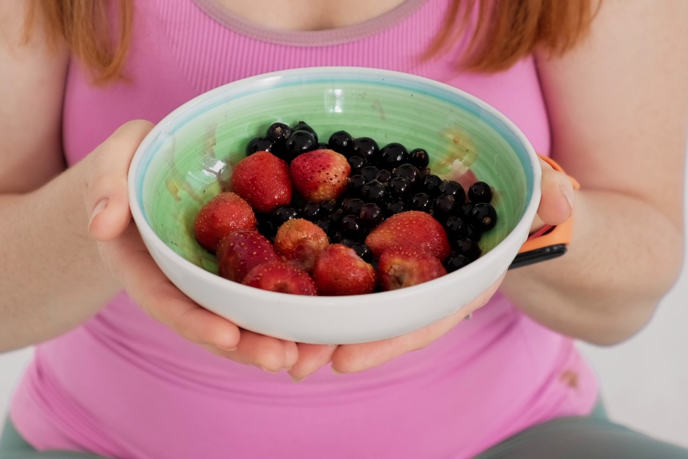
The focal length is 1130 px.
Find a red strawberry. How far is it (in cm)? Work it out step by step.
Location: (409, 234)
Edge pixels: (368, 234), (446, 236)
Apparent span = √((446 - 368)² + (236 - 234)²) = 78 px
True span ≈ 3.7 cm
Depth = focal length × true span / apparent span = 1130 × 3.7 / 78 = 53.6 cm
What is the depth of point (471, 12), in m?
0.638
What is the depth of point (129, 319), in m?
0.683
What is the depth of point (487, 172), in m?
0.574
